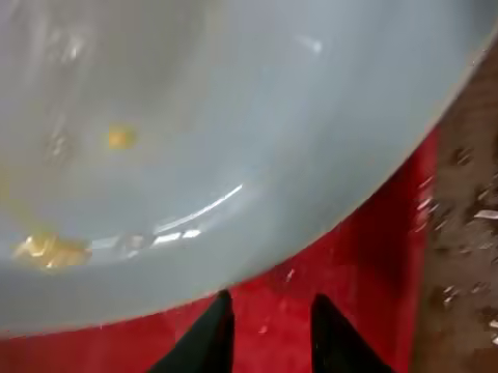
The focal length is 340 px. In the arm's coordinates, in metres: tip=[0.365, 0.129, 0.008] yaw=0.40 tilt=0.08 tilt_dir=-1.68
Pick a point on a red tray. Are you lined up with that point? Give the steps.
Red tray: at (358, 302)
Spot straight below the gripper: (274, 257)
Offset right in the image ~ 0.030 m
Offset up in the image ~ -0.017 m
Image right, in the arm's axes = (cos(yaw), sin(yaw)) = (cos(0.40), sin(0.40)) = (0.921, 0.389)
Image up, in the arm's axes = (-sin(yaw), cos(yaw)) = (-0.389, 0.921)
Move = offset right * image right + offset up * image up = 0.030 * (0.921, 0.389) + (-0.017) * (-0.389, 0.921) = (0.034, -0.004) m
Target = tip + move = (0.365, 0.129) + (0.034, -0.004) = (0.399, 0.125) m
Length of the move = sqrt(0.034**2 + (-0.004)**2) = 0.034 m
Lined up (within 0.02 m)? 0.034 >= 0.02, so no
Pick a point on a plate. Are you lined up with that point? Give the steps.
Plate: at (203, 124)
Spot straight below the gripper: (274, 257)
Offset right in the image ~ -0.021 m
Offset up in the image ~ 0.046 m
Image right, in the arm's axes = (cos(yaw), sin(yaw)) = (cos(0.40), sin(0.40)) = (0.921, 0.389)
Image up, in the arm's axes = (-sin(yaw), cos(yaw)) = (-0.389, 0.921)
Move = offset right * image right + offset up * image up = -0.021 * (0.921, 0.389) + 0.046 * (-0.389, 0.921) = (-0.037, 0.034) m
Target = tip + move = (0.365, 0.129) + (-0.037, 0.034) = (0.328, 0.163) m
Length of the move = sqrt((-0.037)**2 + 0.034**2) = 0.050 m
Lined up (within 0.02 m)? 0.050 >= 0.02, so no
